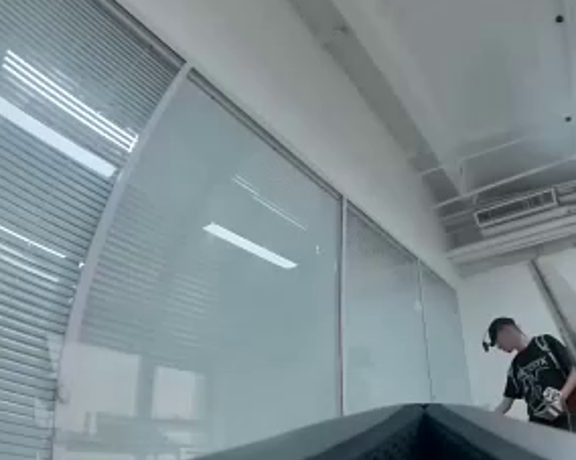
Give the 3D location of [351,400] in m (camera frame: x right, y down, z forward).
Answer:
(0.261, 0.831, 1.358)

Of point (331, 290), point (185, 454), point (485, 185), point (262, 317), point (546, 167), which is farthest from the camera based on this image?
point (485, 185)

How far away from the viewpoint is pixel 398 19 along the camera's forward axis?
2.101m

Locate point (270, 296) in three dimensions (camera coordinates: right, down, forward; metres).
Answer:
(-0.079, 0.279, 1.323)

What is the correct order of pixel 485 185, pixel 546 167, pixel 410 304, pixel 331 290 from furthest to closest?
pixel 485 185
pixel 546 167
pixel 410 304
pixel 331 290

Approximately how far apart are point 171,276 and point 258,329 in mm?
385

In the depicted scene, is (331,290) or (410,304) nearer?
(331,290)

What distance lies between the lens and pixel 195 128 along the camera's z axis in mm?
1354

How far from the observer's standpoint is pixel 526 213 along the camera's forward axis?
2893 millimetres

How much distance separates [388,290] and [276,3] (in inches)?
94.01

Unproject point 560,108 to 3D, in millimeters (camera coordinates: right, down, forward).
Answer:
(2513, -1300, 2071)

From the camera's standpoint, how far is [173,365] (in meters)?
0.939

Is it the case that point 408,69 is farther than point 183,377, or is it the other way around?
point 408,69

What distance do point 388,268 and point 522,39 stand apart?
7.372ft

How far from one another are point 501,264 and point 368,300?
93.64 inches

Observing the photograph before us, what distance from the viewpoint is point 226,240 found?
1.276 meters

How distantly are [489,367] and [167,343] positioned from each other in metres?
3.084

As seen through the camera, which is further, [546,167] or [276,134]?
[546,167]

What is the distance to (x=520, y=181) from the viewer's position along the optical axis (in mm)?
2905

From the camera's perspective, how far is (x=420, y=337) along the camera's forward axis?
2114mm

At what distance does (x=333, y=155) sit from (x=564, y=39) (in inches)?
87.26

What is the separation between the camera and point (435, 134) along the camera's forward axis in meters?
2.711

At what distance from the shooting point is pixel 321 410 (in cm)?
123.5
